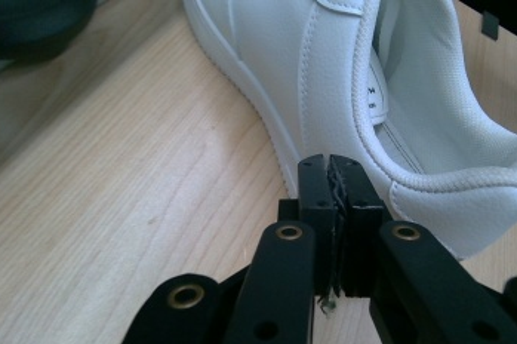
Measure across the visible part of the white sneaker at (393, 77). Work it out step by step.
Actual size ~ 11.4 cm
Opposite edges: (282, 165), (458, 27)
Size in the image = sqrt((458 - 282)**2 + (165 - 27)**2) = 224 px
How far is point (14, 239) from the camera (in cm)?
13.8
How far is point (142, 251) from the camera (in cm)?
15.1
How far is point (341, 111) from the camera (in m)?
0.134
